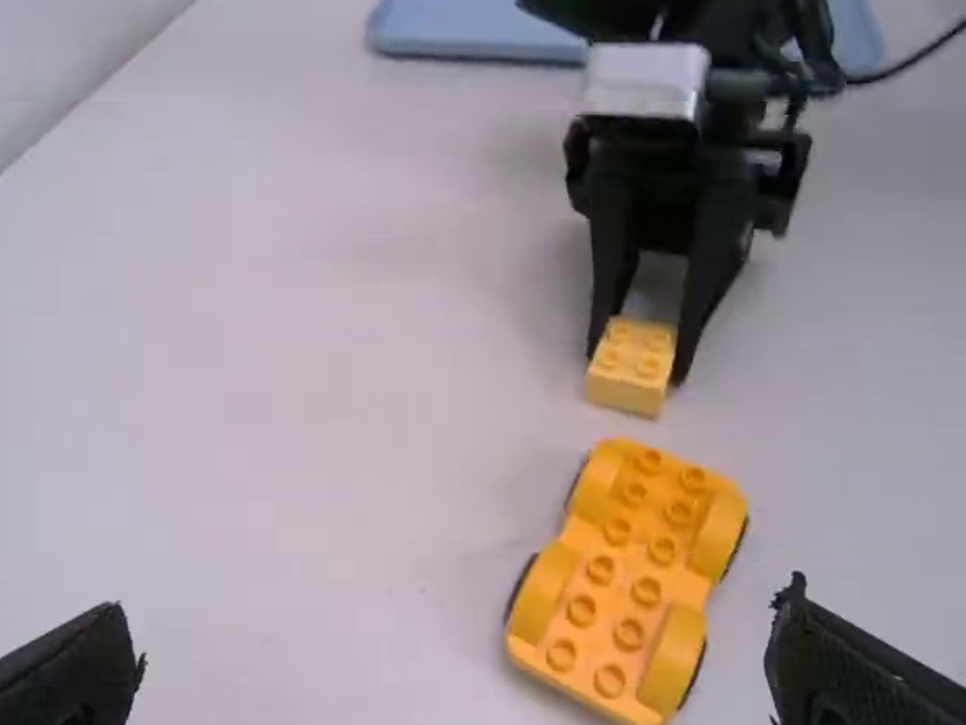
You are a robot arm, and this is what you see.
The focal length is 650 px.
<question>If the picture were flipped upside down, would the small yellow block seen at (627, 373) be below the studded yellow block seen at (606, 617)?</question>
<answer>Yes</answer>
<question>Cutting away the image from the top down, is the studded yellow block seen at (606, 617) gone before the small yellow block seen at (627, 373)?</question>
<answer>No</answer>
